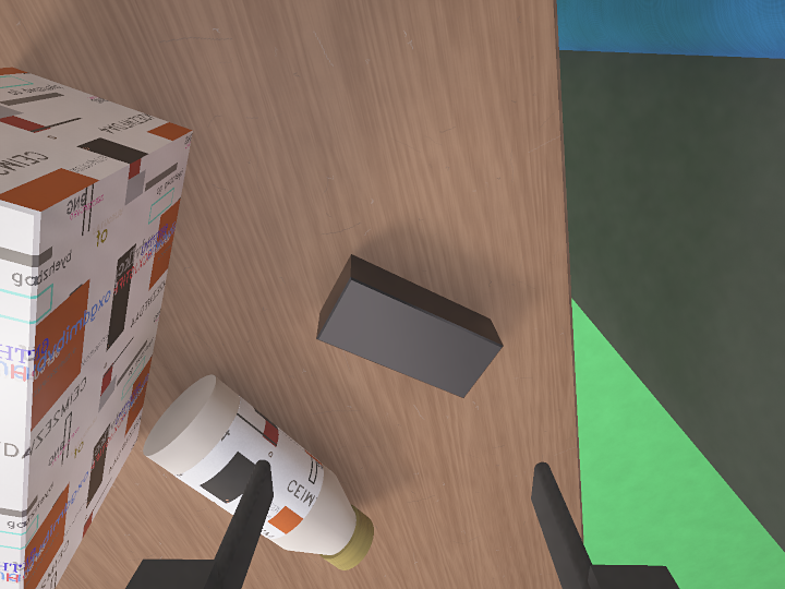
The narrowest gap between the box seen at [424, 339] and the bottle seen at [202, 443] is 53 mm.
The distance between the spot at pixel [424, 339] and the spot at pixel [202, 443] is 104 mm.
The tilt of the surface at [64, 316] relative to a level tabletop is 90 degrees.
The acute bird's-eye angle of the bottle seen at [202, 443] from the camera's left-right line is 53 degrees.
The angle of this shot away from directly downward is 28 degrees.
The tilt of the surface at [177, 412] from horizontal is 90 degrees.
